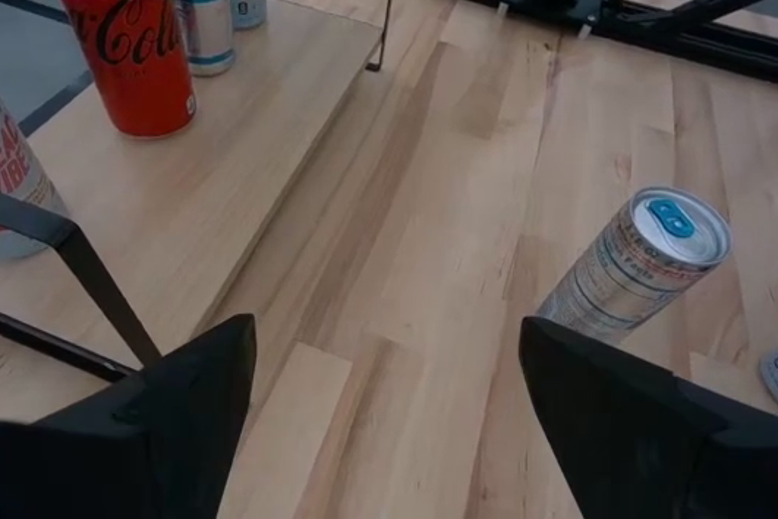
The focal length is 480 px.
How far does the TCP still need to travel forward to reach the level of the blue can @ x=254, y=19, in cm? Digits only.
41.5
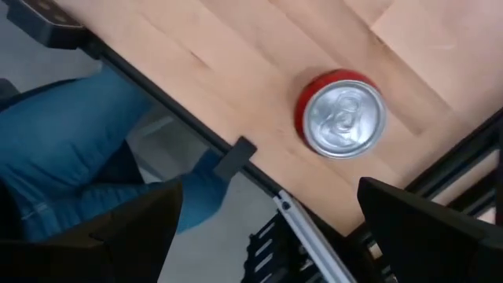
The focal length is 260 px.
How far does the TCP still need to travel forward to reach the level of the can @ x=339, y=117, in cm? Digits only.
5.6
